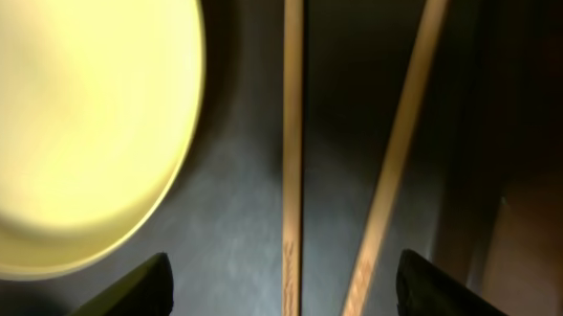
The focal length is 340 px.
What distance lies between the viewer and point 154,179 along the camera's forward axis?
0.143 metres

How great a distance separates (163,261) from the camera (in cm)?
9.3

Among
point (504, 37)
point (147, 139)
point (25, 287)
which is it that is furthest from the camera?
point (25, 287)

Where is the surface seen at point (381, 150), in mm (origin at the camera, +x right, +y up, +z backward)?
(39, 3, -132)

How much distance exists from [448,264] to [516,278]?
0.082ft

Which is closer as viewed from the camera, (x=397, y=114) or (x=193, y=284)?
(x=397, y=114)

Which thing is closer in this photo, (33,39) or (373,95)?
(373,95)

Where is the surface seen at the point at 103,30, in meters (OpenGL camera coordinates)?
(-0.076, 0.055, -0.144)

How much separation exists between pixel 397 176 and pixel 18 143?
17.3 centimetres

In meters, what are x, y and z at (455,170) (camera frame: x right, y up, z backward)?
(0.065, -0.005, -0.128)

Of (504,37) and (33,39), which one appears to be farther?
(33,39)

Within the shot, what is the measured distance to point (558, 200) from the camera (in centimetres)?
12.3

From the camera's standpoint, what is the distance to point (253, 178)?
5.61 inches

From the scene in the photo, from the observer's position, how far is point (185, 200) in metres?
0.149

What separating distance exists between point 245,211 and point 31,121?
0.359 ft

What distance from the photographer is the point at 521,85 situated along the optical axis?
0.397 ft

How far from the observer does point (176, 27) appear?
0.429ft

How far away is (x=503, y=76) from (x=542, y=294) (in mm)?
83

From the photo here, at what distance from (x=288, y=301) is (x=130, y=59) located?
0.402ft

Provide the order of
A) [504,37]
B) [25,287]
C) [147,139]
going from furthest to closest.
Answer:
1. [25,287]
2. [147,139]
3. [504,37]

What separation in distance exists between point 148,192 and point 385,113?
0.333 feet

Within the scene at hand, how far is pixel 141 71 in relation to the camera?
142mm

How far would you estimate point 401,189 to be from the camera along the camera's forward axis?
0.132 m
